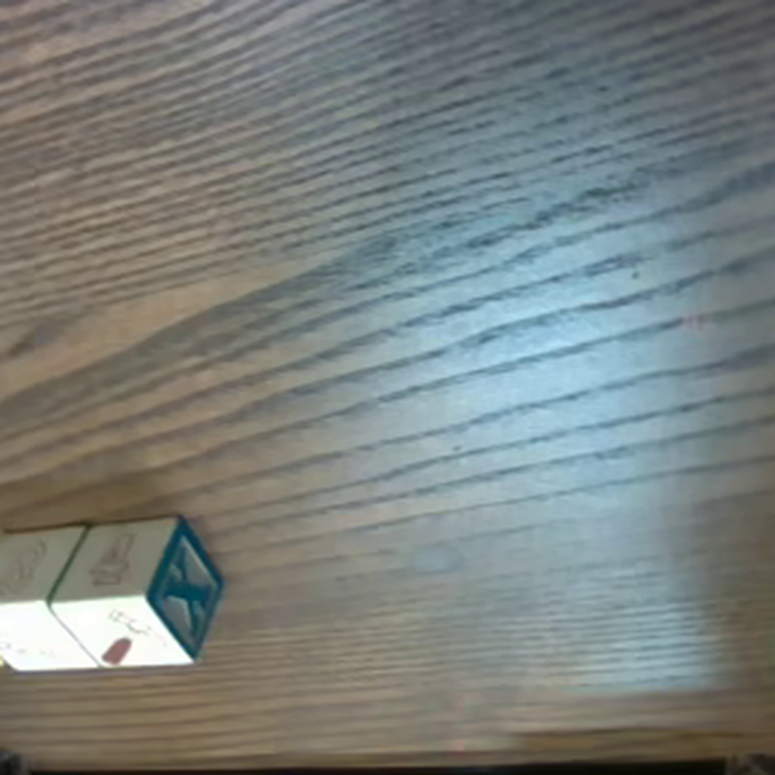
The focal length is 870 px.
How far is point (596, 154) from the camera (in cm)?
15.1
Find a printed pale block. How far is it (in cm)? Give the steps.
Position in the image: (6, 604)
Opposite edges: (20, 534), (33, 668)
Size in pixels = sqrt((33 - 20)^2 + (668 - 534)^2) = 135 px
True size ≈ 3.9 cm
Distance = focal length * true size / size in pixels = 870 * 3.9 / 135 = 25.1 cm
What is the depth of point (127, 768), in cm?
36.9
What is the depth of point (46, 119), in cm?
16.5
